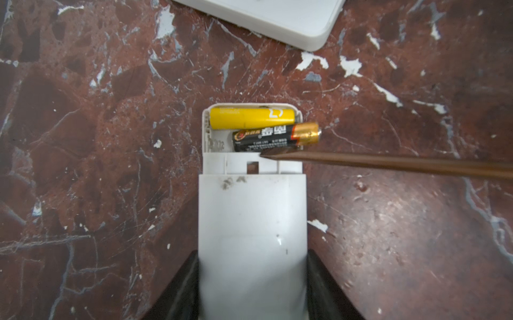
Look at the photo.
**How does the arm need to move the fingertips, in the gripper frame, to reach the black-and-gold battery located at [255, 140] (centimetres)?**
0.1 cm to the right; 5.5 cm up; 2.4 cm forward.

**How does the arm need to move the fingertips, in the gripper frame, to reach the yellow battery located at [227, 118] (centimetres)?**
1.3 cm to the left; 6.4 cm up; 3.1 cm forward.

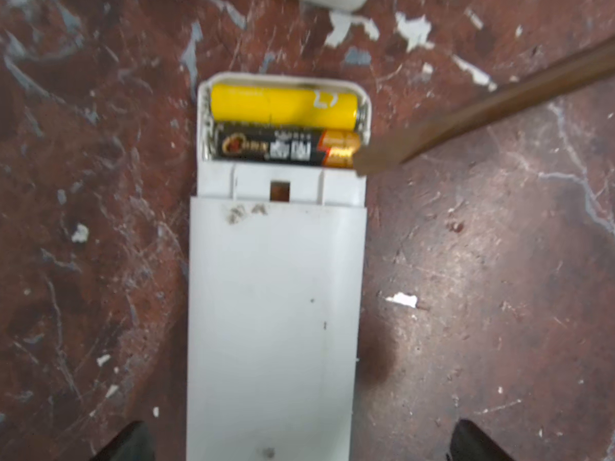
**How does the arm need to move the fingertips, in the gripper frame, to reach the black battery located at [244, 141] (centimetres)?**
1.6 cm to the left; 6.8 cm up; 4.2 cm forward.

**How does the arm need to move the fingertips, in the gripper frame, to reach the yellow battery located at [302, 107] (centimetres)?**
0.1 cm to the right; 7.6 cm up; 4.6 cm forward.

